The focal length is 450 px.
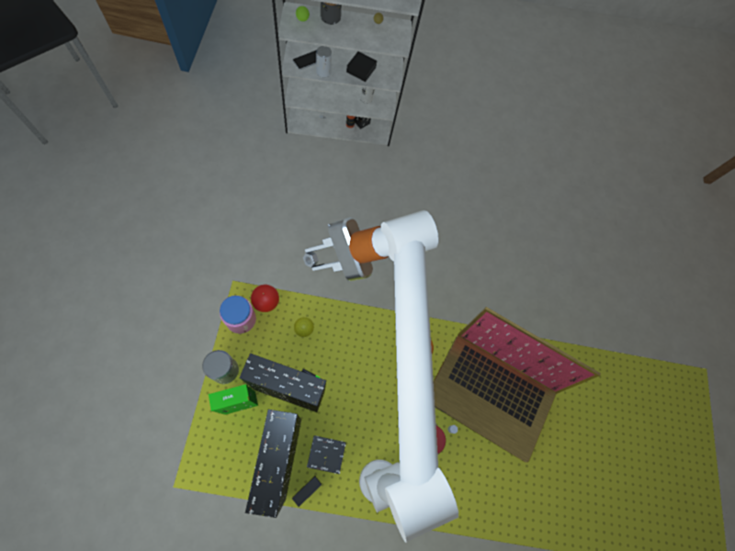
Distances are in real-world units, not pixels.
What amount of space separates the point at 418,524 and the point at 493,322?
64.1 cm

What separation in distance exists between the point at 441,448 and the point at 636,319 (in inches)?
63.54

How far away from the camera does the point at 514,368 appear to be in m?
1.31

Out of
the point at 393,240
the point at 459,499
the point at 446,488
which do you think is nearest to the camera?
the point at 446,488

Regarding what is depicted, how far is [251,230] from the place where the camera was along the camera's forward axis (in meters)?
2.18

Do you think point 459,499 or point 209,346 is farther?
point 209,346

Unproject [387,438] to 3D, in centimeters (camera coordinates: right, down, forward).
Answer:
(5.4, 44.2, 121.6)

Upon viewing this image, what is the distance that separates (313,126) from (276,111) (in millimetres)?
225

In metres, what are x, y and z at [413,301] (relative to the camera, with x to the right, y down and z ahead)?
(0.081, 0.046, 0.782)

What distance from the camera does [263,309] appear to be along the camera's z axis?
1.25 m

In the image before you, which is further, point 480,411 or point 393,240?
point 480,411

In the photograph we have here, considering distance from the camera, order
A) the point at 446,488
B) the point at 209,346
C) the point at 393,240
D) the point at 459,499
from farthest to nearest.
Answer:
the point at 209,346, the point at 459,499, the point at 393,240, the point at 446,488

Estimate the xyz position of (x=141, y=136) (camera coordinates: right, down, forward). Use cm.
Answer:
(-116.0, -71.3, 229.7)

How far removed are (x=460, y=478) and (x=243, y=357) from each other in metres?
0.67

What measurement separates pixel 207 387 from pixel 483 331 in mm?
769

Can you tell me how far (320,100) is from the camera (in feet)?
7.33

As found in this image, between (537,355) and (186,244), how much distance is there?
1643mm

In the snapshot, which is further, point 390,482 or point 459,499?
point 459,499

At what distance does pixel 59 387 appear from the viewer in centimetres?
185.4

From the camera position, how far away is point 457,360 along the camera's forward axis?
1298mm

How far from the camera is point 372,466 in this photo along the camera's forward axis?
115.5 cm

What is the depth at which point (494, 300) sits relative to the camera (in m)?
2.19

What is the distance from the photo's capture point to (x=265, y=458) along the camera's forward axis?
0.91 m
